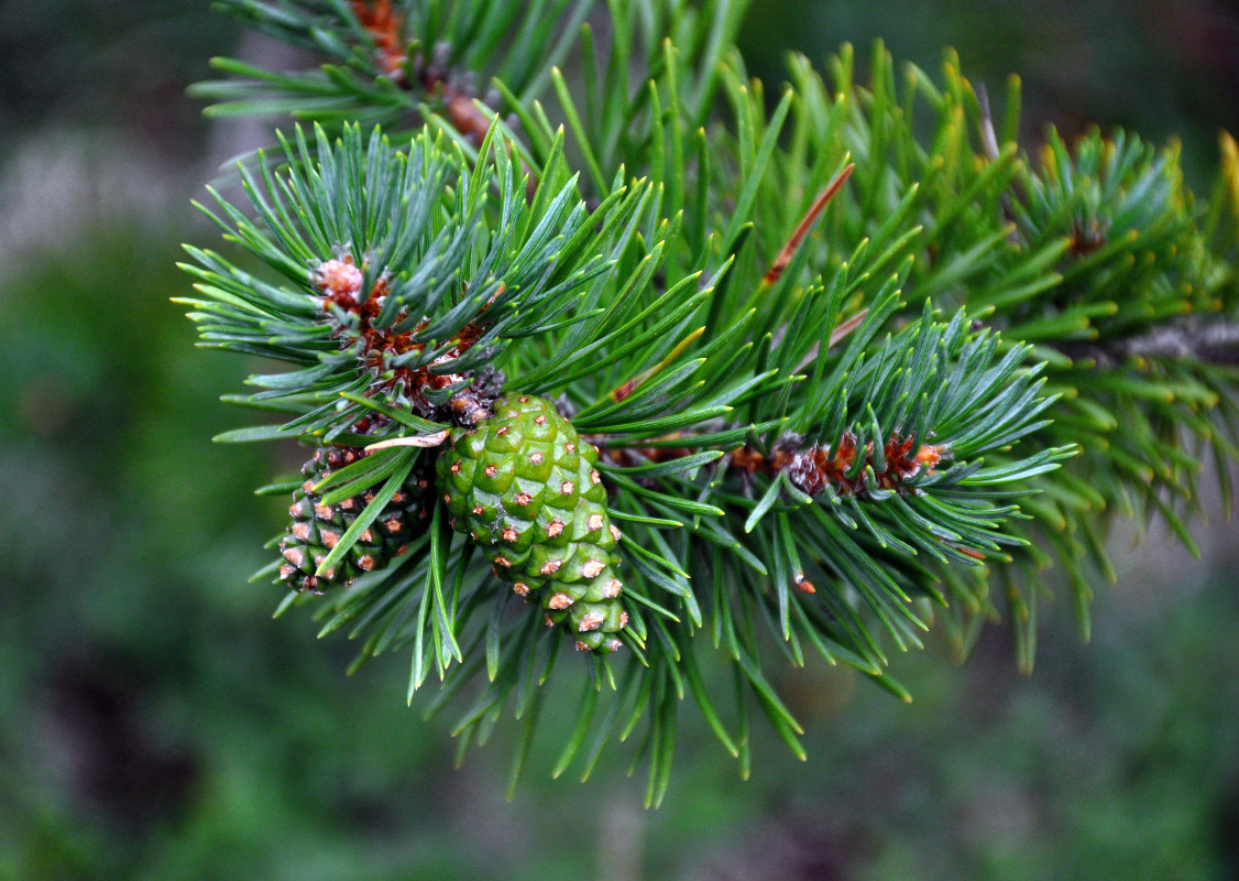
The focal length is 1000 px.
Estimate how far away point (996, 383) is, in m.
0.160
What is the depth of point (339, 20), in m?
0.207
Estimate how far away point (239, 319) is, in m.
0.139
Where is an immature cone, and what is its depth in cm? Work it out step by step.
Location: (538, 515)
Edges: (489, 419), (612, 649)
Apparent span = sqrt((612 - 489)^2 + (649 - 419)^2) = 261 px
True span ≈ 4.0 cm
Depth = focal length * true span / apparent span = 1000 * 4.0 / 261 = 15.3 cm
